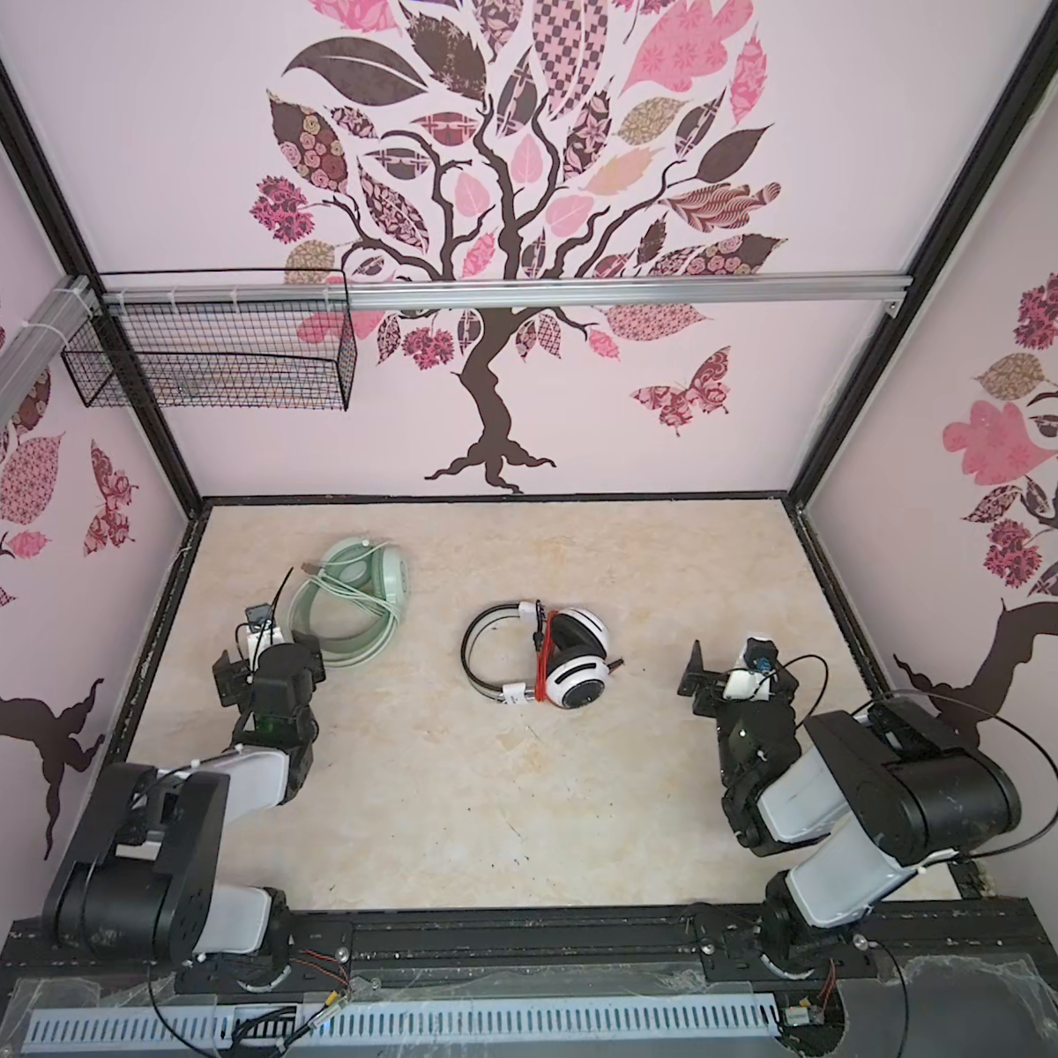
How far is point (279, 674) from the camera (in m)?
0.70
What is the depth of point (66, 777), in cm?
88.5
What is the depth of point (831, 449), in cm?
116.1
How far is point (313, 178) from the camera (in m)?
0.84
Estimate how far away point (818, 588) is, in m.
1.11
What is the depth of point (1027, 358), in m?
0.78
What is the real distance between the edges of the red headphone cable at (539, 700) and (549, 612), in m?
0.13
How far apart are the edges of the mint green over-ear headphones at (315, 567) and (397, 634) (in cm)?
17.3
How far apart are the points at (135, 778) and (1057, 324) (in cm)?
105.4
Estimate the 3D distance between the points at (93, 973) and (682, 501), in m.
1.15
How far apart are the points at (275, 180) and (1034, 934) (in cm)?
134.2
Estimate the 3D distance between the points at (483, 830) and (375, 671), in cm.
29.0
